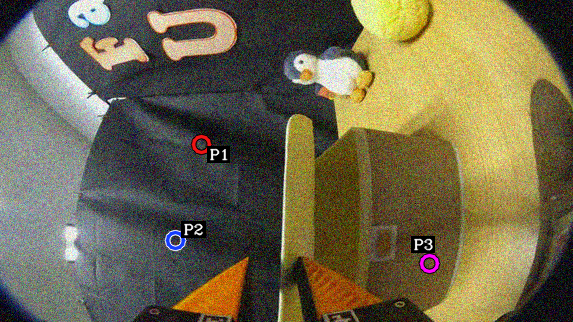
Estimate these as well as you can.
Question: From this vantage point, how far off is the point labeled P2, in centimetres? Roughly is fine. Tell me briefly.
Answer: Somewhere near 78 cm.

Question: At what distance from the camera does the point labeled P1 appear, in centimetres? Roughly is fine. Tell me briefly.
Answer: 97 cm.

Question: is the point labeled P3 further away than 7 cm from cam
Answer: Yep.

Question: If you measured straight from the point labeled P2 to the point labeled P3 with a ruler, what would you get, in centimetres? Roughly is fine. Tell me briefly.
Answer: Around 93 cm, point to point.

